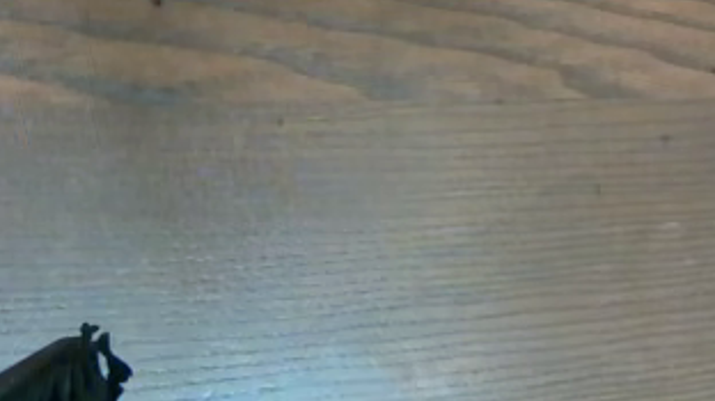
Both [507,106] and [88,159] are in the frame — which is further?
[507,106]

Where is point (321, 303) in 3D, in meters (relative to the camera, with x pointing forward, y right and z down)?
(0.267, -0.011, 0.035)

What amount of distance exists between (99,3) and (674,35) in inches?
8.72

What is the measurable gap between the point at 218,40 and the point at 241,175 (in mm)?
46

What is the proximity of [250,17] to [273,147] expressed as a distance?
45 mm

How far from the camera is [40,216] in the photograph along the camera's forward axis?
0.805 feet

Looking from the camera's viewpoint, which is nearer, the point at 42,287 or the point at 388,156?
the point at 42,287

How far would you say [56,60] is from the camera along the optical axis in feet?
0.798

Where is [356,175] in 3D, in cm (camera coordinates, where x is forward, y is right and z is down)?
(26.8, 0.0, -0.9)

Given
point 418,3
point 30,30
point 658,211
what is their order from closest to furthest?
point 30,30 → point 418,3 → point 658,211

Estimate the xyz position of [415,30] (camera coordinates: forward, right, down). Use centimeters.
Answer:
(27.0, 2.2, -6.2)

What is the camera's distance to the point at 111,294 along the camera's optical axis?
0.825 feet

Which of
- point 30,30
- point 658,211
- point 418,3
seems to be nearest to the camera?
point 30,30

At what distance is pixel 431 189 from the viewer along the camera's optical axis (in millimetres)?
274

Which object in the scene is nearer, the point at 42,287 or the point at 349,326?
the point at 42,287

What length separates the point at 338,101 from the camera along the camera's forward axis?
0.868 ft

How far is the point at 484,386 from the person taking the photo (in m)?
0.283

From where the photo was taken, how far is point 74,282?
24.9cm

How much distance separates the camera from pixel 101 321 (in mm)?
251

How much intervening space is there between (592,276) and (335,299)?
0.103 m

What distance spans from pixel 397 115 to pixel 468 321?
0.081 meters

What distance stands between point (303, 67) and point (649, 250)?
0.158m

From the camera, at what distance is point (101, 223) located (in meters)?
0.249
